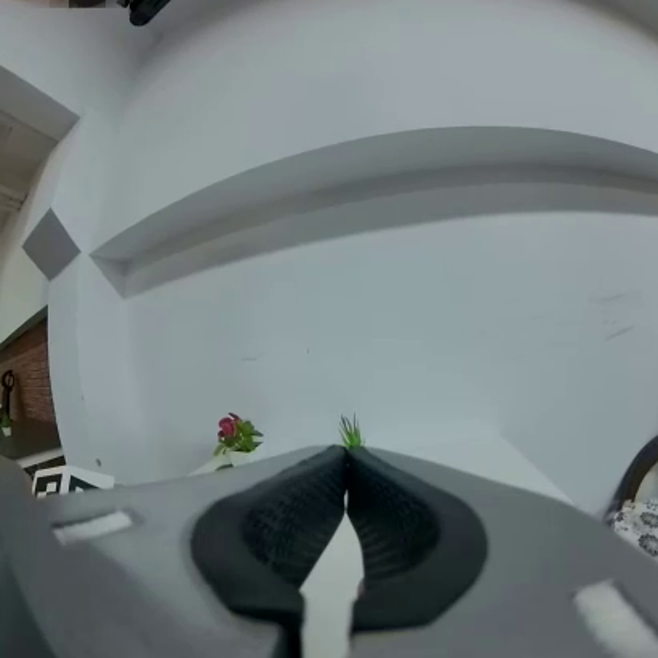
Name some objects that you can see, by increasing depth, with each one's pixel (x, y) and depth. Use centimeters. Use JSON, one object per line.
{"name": "small green plant", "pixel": [351, 436], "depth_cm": 52.0}
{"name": "small green plant", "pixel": [236, 434], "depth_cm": 52.0}

